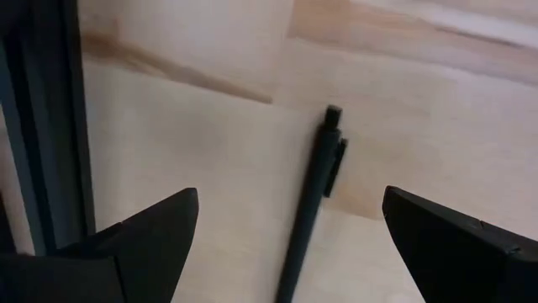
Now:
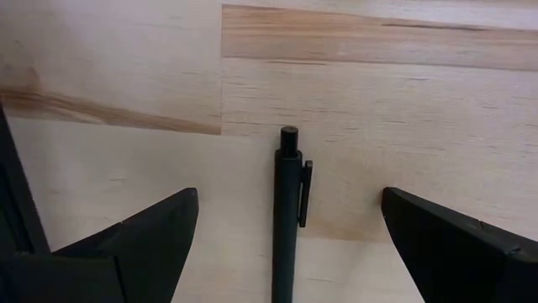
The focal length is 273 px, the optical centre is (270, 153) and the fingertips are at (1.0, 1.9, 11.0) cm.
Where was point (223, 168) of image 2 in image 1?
[266, 134]
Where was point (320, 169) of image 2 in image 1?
[354, 147]
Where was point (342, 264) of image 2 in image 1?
[355, 239]
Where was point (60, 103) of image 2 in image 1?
[132, 54]
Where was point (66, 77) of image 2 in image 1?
[143, 32]
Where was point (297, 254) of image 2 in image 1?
[315, 223]
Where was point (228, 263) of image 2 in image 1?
[250, 222]
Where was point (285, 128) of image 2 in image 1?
[331, 106]
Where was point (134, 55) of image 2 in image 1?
[208, 22]
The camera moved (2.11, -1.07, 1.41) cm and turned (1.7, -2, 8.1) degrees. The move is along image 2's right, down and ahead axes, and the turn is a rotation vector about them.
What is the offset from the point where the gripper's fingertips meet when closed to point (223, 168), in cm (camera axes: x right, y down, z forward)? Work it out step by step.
In image 1: (266, 134)
Lens distortion: small
Corrected for the turn = (266, 134) rotated by (-1.7, 2, -8.1) degrees = (273, 142)
Disparity in x = 273 - 223 = 50 px
Pixels from centre = 273 - 270 = 3 px
Depth = (focal length * move right - pixels from centre * move ahead) / disparity = (273 * 2.11 - 3 * 1.41) / 50 = (576.03 - 4.23) / 50 = 571.8 / 50 = 11.4 cm
Right of the camera = (x - centre x) * depth / focal length = (223 - 270) * 11.4 / 273 = -2.0 cm
Down from the camera = (y - centre y) * depth / focal length = (168 - 153) * 11.4 / 273 = 0.6 cm
From the fingertips = (right, down, depth) - fingertips = (-2.0, 0.6, 11.4) - (1.0, 1.9, 11.0) = (-3.0, -1.3, 0.4) cm
Between the fingers? maybe
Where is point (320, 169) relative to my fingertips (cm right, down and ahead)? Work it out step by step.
In image 1: (354, 147)
Lens distortion: small
Corrected for the turn = (354, 147) rotated by (-1.7, 2, -8.1) degrees = (363, 142)
Disparity in x = 363 - 320 = 43 px
Pixels from centre = 363 - 270 = 93 px
Depth = (focal length * move right - pixels from centre * move ahead) / disparity = (273 * 2.11 - 93 * 1.41) / 43 = (576.03 - 131.13) / 43 = 444.9 / 43 = 10.3 cm
Right of the camera = (x - centre x) * depth / focal length = (320 - 270) * 10.3 / 273 = 1.9 cm
Down from the camera = (y - centre y) * depth / focal length = (169 - 153) * 10.3 / 273 = 0.6 cm
From the fingertips = (right, down, depth) - fingertips = (1.9, 0.6, 10.3) - (1.0, 1.9, 11.0) = (0.9, -1.3, -0.7) cm
Between the fingers? maybe
